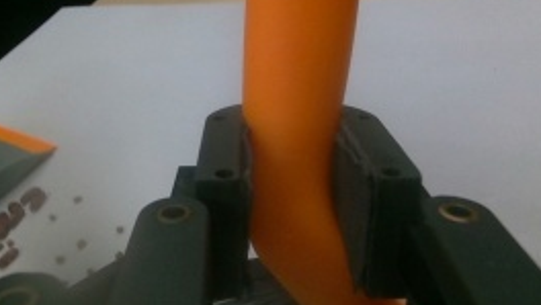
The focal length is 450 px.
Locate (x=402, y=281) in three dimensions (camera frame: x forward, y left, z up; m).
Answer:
(0.077, -0.022, -0.021)

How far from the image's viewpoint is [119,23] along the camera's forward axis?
50.5cm

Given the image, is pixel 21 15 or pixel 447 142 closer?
pixel 447 142

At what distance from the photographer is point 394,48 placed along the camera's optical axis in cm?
31.6

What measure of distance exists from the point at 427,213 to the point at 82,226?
0.268 metres

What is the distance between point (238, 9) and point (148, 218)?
0.395m

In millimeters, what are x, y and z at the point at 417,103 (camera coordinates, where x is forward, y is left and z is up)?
(273, -88, 30)

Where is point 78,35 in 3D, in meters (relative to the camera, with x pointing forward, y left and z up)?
(0.520, 0.234, 0.142)

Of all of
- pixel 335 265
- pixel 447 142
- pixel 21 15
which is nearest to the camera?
pixel 335 265

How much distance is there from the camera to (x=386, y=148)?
0.081 meters

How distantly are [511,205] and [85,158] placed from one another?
0.945ft

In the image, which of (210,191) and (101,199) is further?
(101,199)

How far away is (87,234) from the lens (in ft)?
0.934

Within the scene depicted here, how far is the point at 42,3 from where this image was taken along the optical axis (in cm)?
93.0

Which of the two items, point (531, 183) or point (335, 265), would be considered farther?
point (531, 183)

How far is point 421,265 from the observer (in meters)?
0.068

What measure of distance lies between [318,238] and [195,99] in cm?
27.8

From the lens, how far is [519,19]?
0.969 feet

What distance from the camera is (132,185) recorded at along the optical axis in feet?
0.997

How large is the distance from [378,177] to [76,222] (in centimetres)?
27.1

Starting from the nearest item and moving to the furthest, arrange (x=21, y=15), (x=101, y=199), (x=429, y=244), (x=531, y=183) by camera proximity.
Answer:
(x=429, y=244), (x=531, y=183), (x=101, y=199), (x=21, y=15)

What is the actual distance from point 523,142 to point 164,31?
0.345 metres

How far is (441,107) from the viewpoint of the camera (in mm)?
265
